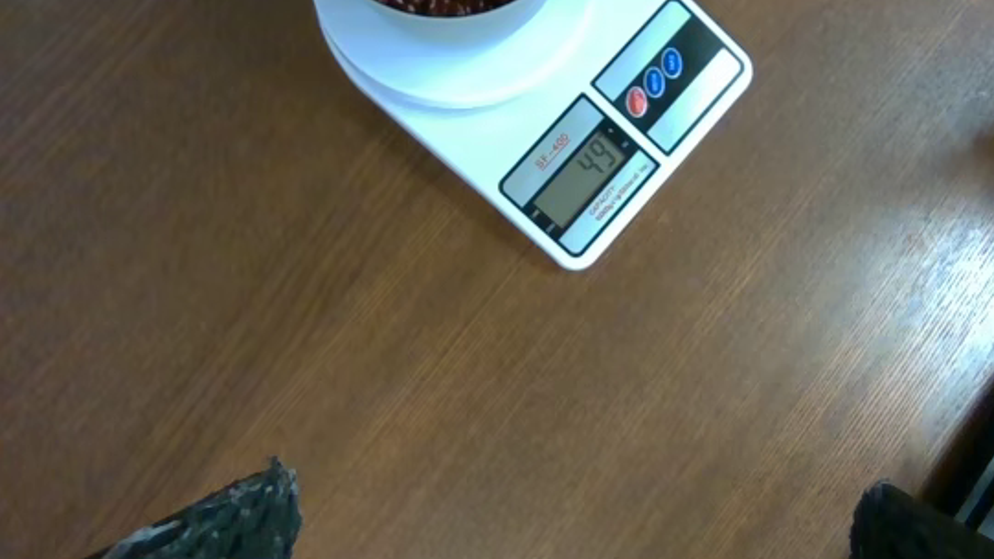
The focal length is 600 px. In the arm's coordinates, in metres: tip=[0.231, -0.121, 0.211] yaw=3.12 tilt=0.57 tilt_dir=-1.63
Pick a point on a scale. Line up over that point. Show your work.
Scale: pixel (566, 109)
Going straight down, the gripper lands at: (572, 411)
Offset right in the picture ≈ -0.005 m
Offset up in the picture ≈ 0.155 m
Picture right, in the arm's axes = (cos(yaw), sin(yaw)) = (cos(3.12), sin(3.12)) = (-1.000, 0.022)
Picture up, in the arm's axes = (-sin(yaw), cos(yaw)) = (-0.022, -1.000)
Move = offset right × picture right + offset up × picture up = -0.005 × (-1.000, 0.022) + 0.155 × (-0.022, -1.000) = (0.002, -0.155) m
Goal = tip + move = (0.231, -0.121) + (0.002, -0.155) = (0.233, -0.276) m
Distance to move = √(0.002² + (-0.155)²) = 0.155 m
Lined up already (within 0.02 m)? 0.155 ≥ 0.02, so no
